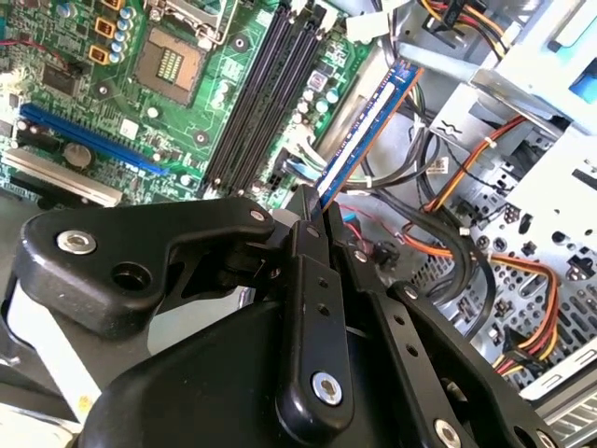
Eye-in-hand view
Which object lies further away from the lens, the ram near (368, 130) or the green motherboard near (84, 130)? Answer in a sentence. Answer: Between the ram near (368, 130) and the green motherboard near (84, 130), the more distant from the lens is the green motherboard.
Estimate the real-world distance between the green motherboard near (84, 130) and the ram near (368, 130). Give it in cm. Answer in a sentence. Answer: The distance from the green motherboard near (84, 130) to the ram near (368, 130) is 23.4cm.
Estimate how far from the lens the point at (428, 239) is. Give it in cm. Answer in a sentence. Answer: From the look of it, the point at (428, 239) is 29.8cm from the camera.
Where along the depth axis is the point at (513, 139), counting from the camera? Give it in cm. Answer in a sentence. Answer: The z-distance from the camera to the point at (513, 139) is 24.1cm.
